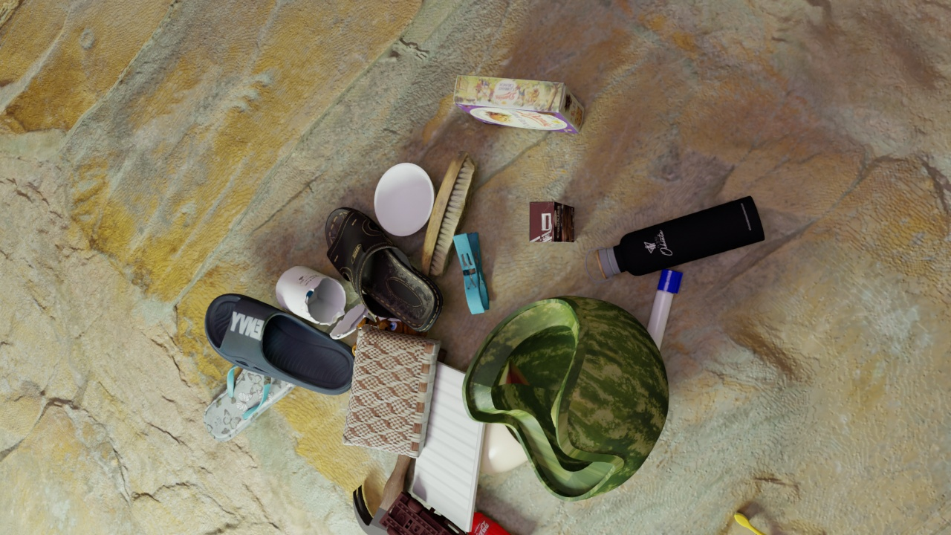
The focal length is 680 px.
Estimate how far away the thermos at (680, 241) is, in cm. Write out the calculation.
Edge pixels: (598, 264), (759, 215)
Real span across the view ≈ 22.7 cm
Span in pixels = √((759 - 598)² + (264 - 215)²) = 168 px
Depth = focal length · real span / span in pixels = 680 · 22.7 / 168 = 91.9 cm
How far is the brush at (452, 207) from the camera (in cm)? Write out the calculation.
Edge pixels: (466, 153), (427, 274)
Real span across the view ≈ 19.0 cm
Span in pixels = √((466 - 427)² + (274 - 153)²) = 127 px
Depth = focal length · real span / span in pixels = 680 · 19.0 / 127 = 101.7 cm
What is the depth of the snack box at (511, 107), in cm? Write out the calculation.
Edge pixels: (453, 97), (584, 110)
Real span across the view ≈ 18.1 cm
Span in pixels = √((584 - 453)² + (110 - 97)²) = 132 px
Depth = focal length · real span / span in pixels = 680 · 18.1 / 132 = 93.2 cm
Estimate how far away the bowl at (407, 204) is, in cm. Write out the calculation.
Edge pixels: (404, 162), (404, 236)
Real span across the view ≈ 11.3 cm
Span in pixels = 236 - 162 = 74 px
Depth = focal length · real span / span in pixels = 680 · 11.3 / 74 = 103.8 cm
